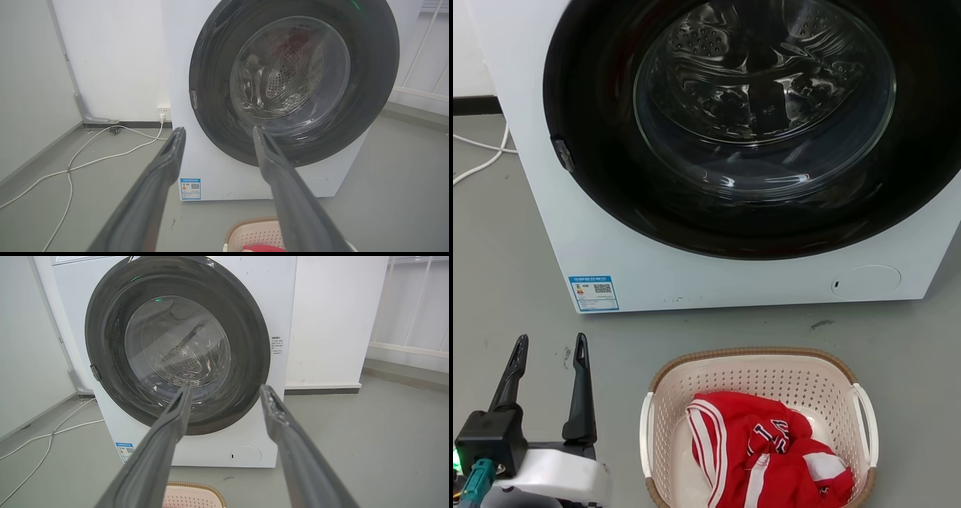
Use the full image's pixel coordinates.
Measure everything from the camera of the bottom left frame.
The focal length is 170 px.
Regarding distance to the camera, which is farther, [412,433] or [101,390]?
[412,433]

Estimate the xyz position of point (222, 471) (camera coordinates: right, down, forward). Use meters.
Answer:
(-0.003, 0.370, 0.692)

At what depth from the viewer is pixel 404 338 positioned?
4.125 ft

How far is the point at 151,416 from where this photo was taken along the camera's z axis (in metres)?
0.545

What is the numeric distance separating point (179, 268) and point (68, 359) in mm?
1329

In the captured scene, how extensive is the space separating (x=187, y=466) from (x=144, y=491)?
2.451 ft

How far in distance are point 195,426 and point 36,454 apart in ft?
3.046

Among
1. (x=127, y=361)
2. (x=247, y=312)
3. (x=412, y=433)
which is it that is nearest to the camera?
(x=247, y=312)

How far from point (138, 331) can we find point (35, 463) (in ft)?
2.946

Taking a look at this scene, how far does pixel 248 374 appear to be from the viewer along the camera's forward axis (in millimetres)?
447

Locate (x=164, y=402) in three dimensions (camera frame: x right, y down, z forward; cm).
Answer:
(-18.4, 7.2, 54.5)

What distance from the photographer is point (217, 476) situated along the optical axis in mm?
670

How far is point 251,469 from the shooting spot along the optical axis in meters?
0.691

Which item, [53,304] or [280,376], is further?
[53,304]

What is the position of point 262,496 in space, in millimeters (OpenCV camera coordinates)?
(136, 406, 587)

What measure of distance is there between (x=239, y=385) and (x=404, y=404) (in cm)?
119.2

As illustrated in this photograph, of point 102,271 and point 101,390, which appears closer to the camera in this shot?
point 102,271

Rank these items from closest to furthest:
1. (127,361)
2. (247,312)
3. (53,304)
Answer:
(247,312) → (127,361) → (53,304)

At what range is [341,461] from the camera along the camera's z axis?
0.687m

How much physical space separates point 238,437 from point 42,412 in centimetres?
128.5

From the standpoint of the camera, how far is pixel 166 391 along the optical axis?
0.557m

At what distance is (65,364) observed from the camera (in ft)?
3.938

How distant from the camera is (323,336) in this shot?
96.8 centimetres
